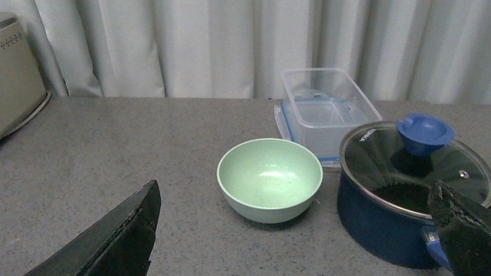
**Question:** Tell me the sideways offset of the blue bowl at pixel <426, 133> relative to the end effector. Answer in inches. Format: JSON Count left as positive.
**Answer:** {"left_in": -6.8}

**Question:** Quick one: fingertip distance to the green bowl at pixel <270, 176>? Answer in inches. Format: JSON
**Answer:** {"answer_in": 14.9}

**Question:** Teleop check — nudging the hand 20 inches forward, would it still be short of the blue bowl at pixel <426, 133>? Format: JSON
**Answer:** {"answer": false}

